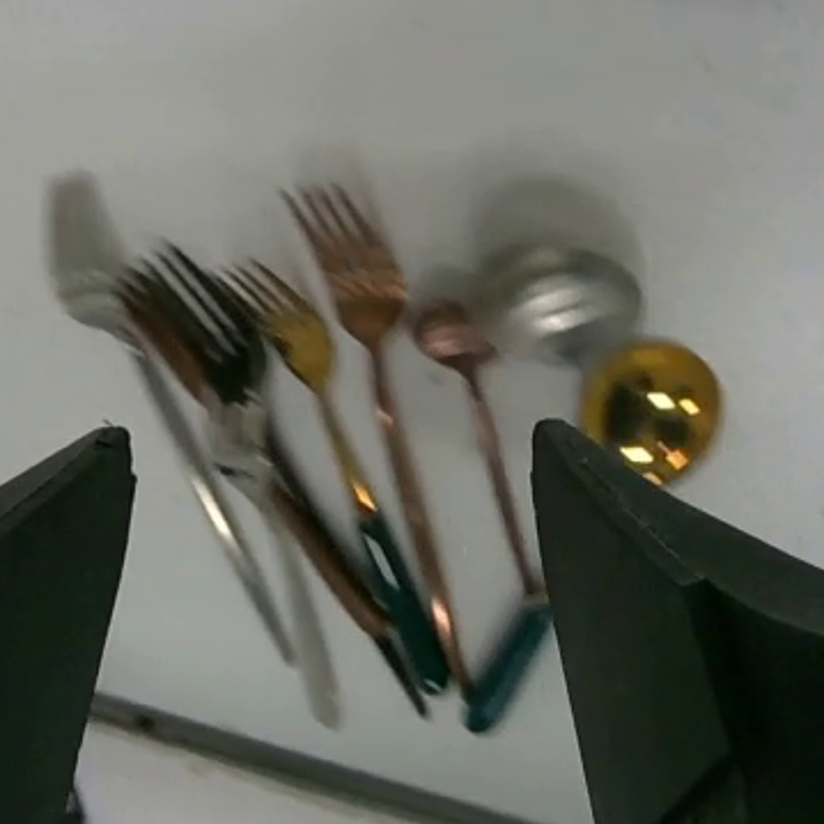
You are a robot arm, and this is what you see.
- How much reach is still needed along the approach axis to get level with the gold fork located at (290,320)?
- Approximately 11.9 cm
- How far left or right of the fingertips is the gold fork located at (290,320)?
- 1.9 cm left
